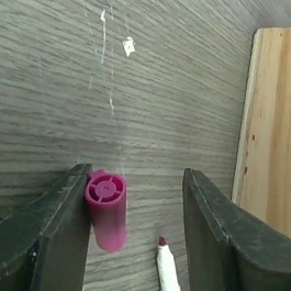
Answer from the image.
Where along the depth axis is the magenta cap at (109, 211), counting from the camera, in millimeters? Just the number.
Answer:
132
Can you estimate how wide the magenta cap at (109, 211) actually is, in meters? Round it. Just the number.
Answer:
0.01
